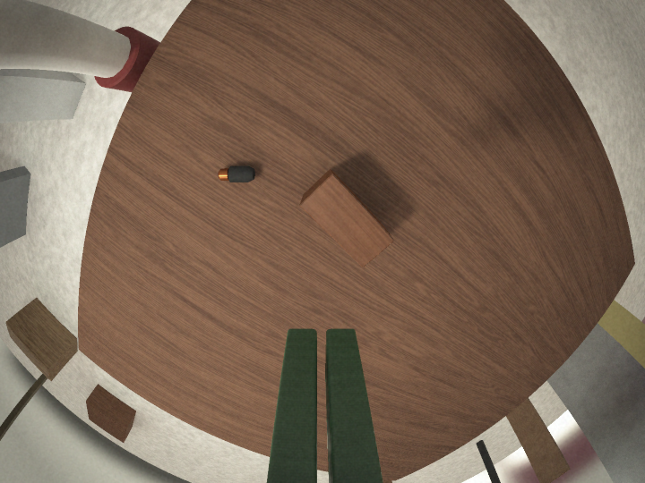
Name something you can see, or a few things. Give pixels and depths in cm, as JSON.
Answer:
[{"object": "plug", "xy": [237, 173], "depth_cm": 27.0}, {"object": "block", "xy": [346, 218], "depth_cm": 24.4}]

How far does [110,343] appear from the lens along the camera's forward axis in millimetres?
394

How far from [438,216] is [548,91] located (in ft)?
0.895

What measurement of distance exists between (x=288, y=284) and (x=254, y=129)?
0.648 ft

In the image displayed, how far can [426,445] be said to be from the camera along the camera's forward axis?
1.722ft

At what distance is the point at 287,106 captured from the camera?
26.3 centimetres

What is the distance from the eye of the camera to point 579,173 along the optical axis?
0.278 m

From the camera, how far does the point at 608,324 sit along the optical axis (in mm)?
1170

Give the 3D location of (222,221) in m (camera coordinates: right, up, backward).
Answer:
(-0.123, 0.025, -0.308)

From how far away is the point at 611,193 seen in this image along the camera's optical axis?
285 mm

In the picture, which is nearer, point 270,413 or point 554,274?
point 554,274

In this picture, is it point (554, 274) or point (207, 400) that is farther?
point (207, 400)

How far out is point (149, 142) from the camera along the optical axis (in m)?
0.270

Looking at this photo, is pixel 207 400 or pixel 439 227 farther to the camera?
pixel 207 400

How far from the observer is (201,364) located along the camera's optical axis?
1.304 feet

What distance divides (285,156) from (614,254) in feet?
2.359

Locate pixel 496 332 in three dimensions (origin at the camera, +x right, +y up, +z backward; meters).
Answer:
(0.311, -0.162, -0.379)

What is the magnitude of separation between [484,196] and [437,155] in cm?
8.8
